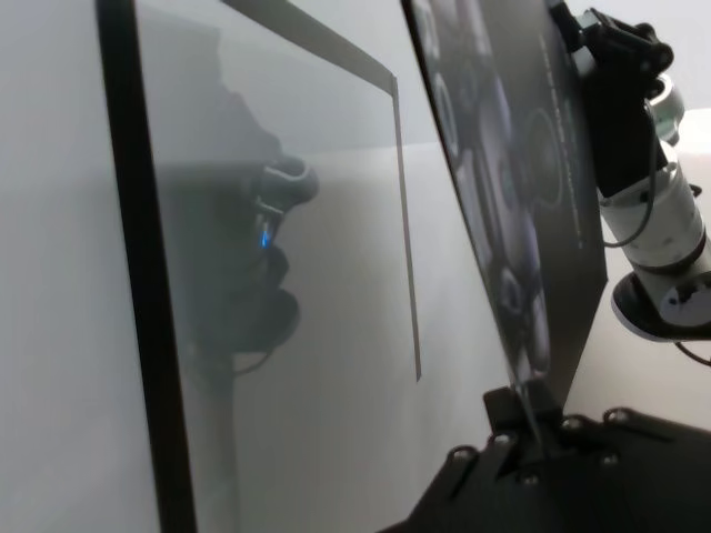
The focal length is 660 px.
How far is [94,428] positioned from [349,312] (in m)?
0.23

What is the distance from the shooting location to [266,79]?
1.138 ft

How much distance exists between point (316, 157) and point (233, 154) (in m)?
0.09

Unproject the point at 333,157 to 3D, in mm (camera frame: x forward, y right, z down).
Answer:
(427, -19, -78)

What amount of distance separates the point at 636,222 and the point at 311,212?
0.31m

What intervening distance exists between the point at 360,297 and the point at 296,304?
9.8cm

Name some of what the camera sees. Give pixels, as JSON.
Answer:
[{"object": "tilted sheet", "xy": [522, 167]}]

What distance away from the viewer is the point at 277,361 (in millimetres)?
350

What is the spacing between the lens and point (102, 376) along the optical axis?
235mm

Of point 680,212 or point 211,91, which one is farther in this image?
point 680,212

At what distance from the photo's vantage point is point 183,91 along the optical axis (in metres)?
0.28

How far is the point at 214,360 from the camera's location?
296 mm

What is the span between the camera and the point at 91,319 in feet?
0.76

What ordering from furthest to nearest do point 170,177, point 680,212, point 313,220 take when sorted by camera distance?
point 680,212
point 313,220
point 170,177

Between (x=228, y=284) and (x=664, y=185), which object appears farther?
(x=664, y=185)

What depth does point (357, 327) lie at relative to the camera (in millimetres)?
455

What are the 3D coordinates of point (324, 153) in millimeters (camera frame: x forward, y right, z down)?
(414, -24, -78)

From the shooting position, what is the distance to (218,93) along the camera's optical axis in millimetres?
304
